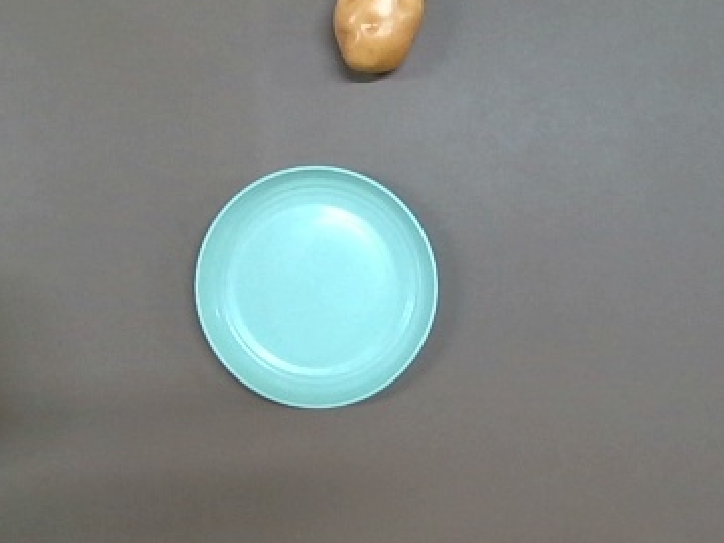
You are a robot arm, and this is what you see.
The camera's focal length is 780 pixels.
### Edge to edge, how wide is the plate, in inches? Reply in plain English.
For the plate, the width is 7.9 inches.

